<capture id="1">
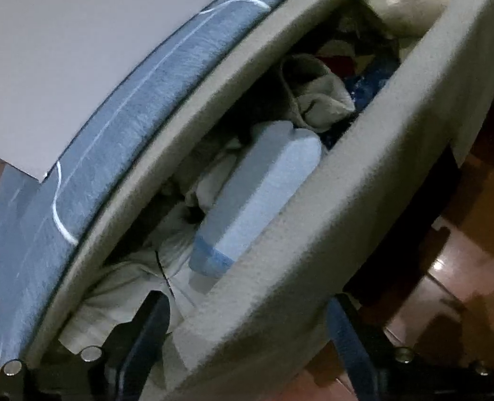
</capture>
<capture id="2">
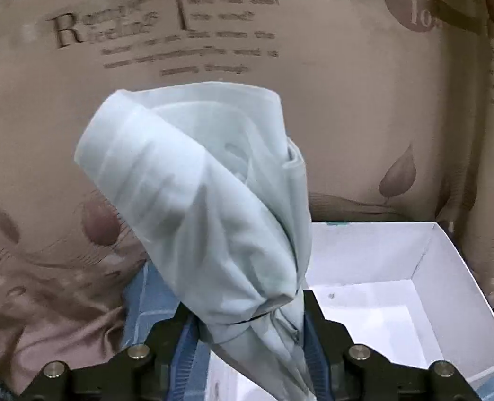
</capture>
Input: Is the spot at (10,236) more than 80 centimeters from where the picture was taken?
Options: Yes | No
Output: No
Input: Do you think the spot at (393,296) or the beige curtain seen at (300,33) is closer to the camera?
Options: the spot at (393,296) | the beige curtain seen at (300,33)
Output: the beige curtain seen at (300,33)
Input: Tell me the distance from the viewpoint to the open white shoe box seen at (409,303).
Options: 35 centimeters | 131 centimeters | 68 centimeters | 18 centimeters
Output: 35 centimeters
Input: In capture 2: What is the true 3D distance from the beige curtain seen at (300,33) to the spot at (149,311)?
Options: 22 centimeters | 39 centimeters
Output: 39 centimeters
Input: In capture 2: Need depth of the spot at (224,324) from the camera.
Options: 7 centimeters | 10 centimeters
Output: 10 centimeters
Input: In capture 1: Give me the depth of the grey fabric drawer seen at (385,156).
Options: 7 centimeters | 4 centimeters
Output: 7 centimeters
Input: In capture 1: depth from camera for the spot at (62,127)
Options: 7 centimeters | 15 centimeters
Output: 15 centimeters
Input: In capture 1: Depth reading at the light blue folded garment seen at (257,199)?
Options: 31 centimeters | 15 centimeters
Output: 15 centimeters
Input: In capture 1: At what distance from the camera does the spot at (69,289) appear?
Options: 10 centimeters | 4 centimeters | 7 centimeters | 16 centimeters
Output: 10 centimeters
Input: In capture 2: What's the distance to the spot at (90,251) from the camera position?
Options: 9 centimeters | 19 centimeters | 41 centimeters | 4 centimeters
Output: 41 centimeters
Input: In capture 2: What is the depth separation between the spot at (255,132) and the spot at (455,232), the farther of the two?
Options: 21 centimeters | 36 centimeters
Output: 36 centimeters
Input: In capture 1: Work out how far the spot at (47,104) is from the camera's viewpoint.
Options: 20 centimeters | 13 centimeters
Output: 13 centimeters
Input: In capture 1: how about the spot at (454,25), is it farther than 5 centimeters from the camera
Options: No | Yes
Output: Yes
